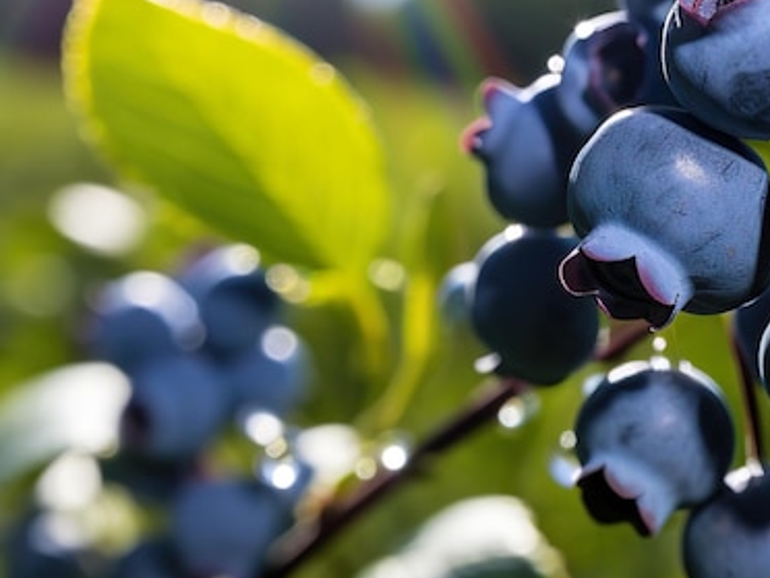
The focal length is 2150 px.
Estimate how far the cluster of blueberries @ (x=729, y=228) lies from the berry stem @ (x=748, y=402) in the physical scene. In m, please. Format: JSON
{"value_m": 0.034}

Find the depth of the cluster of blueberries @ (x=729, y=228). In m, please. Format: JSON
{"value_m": 0.135}

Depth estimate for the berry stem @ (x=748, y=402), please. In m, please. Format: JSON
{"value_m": 0.165}

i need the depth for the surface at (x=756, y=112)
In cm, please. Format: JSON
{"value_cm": 13.4}

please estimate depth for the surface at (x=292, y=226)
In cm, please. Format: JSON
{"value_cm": 20.4}

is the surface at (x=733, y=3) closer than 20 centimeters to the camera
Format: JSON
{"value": true}

